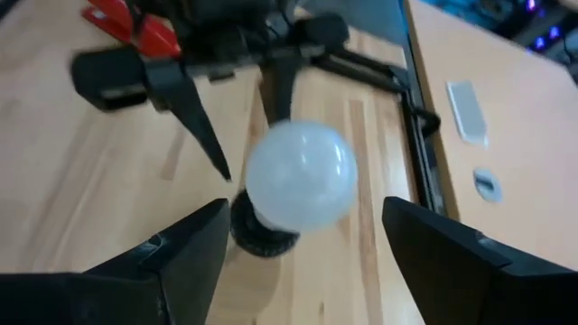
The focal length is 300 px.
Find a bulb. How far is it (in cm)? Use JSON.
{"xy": [299, 176], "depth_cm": 13.5}
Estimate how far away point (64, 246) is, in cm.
33.1
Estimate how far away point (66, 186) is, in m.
0.360
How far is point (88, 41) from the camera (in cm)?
46.4
